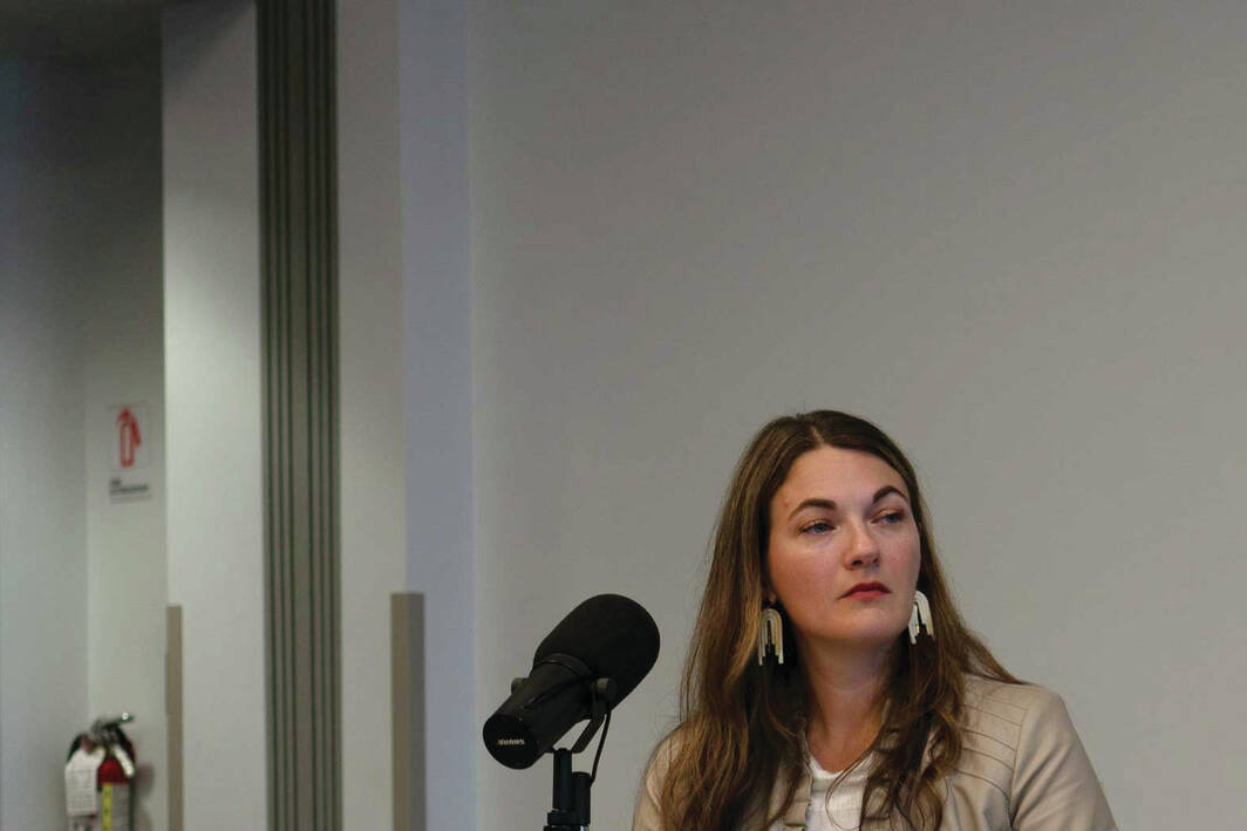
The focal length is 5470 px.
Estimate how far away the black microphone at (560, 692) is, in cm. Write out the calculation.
Edges: (494, 758), (645, 608)
Real size across the line of sight ≈ 15.4 cm
Apparent size = sqrt((645 - 494)^2 + (758 - 608)^2) = 213 px
Distance from the camera = focal length * real size / apparent size = 5470 * 15.4 / 213 = 395.5 cm
